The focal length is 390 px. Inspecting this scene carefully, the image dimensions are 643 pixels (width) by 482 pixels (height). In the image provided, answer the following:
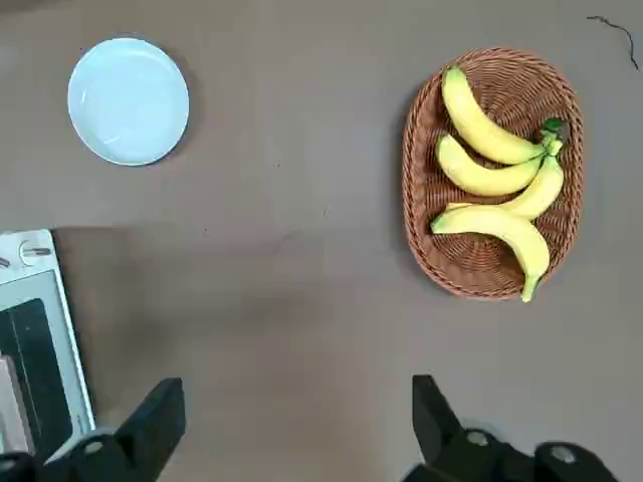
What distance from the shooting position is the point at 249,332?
0.626 metres

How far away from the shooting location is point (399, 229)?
59.7 cm

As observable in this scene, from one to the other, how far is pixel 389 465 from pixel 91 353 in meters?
0.526

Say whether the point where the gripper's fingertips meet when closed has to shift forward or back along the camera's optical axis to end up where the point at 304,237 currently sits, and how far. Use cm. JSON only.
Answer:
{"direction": "forward", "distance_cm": 44.9}

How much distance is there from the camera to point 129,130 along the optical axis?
58.6 centimetres

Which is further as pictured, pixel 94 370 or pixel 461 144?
pixel 94 370

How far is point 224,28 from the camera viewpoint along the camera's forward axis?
1.862 feet

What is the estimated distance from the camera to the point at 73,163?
1.973ft

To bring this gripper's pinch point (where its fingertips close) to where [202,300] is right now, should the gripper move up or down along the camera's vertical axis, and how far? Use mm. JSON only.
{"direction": "down", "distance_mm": 39}

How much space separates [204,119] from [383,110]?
0.269 meters

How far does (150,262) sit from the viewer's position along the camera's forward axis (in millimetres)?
621

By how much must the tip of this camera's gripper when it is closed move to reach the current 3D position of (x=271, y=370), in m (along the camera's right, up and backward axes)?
(-0.074, -0.152, -0.474)

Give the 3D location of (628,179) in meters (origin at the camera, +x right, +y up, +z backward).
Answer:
(0.454, 0.094, -0.573)

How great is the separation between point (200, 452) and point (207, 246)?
1.151 ft

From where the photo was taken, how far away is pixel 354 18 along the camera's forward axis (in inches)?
22.05

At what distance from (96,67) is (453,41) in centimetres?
52.5

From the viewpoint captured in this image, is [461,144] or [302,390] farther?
[302,390]

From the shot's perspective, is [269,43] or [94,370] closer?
[269,43]

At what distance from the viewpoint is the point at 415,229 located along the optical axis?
532 mm

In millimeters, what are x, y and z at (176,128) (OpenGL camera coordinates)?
(-219, 172, -580)

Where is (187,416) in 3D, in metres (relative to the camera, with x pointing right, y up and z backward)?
(-0.226, -0.289, -0.644)

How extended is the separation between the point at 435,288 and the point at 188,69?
1.641 ft

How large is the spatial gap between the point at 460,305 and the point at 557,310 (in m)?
0.150

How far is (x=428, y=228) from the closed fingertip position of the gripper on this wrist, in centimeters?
44.1

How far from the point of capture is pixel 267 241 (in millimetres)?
608
